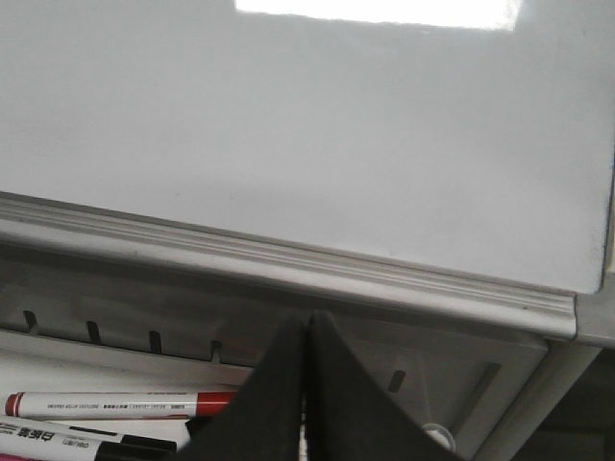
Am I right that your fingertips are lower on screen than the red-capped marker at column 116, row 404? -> No.
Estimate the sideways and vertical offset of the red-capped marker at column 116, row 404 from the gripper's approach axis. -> The in-plane displacement from the gripper axis to the red-capped marker at column 116, row 404 amounts to 116 mm to the left and 133 mm down.
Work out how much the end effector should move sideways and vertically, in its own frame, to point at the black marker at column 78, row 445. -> In the end effector's frame, pointing the fingers straight at the black marker at column 78, row 445 calls for a shift of 131 mm to the left and 143 mm down.
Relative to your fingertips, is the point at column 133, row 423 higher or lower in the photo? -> In the photo, the point at column 133, row 423 appears lower than the fingertips.
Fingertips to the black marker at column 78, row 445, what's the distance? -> The gap between the jaw tips and the black marker at column 78, row 445 is about 223 mm.
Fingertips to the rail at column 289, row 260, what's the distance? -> The gap between the jaw tips and the rail at column 289, row 260 is about 83 mm.
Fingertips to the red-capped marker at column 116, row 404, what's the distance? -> The gap between the jaw tips and the red-capped marker at column 116, row 404 is about 220 mm.
